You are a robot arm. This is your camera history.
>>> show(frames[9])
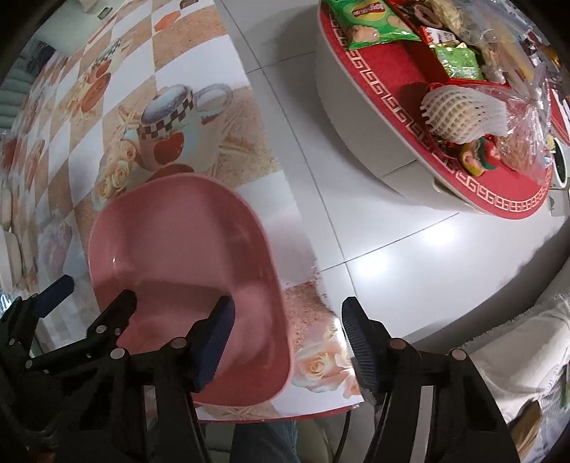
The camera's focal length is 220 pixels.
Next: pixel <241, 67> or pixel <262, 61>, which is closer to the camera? pixel <241, 67>
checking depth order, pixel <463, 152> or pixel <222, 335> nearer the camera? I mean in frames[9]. pixel <222, 335>
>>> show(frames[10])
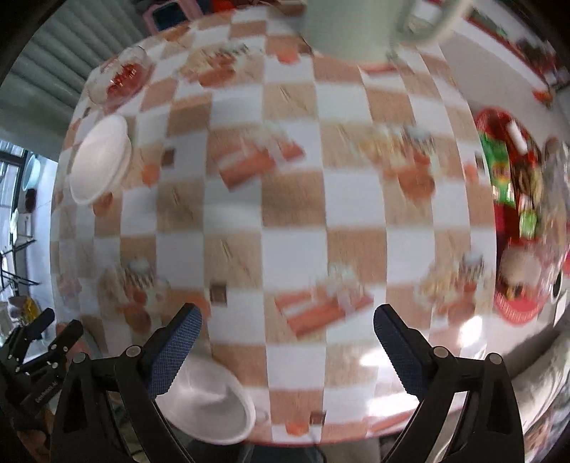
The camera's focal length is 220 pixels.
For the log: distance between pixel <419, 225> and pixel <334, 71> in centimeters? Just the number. 23.0
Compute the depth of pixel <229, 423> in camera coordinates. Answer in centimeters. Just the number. 20.4
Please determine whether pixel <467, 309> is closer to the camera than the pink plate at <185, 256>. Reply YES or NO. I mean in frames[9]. NO.
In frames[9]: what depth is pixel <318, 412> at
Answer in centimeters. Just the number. 13.1
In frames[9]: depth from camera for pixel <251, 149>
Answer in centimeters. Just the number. 11.1
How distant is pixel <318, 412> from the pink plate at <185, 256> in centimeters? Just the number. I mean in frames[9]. 14.7
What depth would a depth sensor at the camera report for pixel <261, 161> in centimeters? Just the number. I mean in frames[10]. 23.0
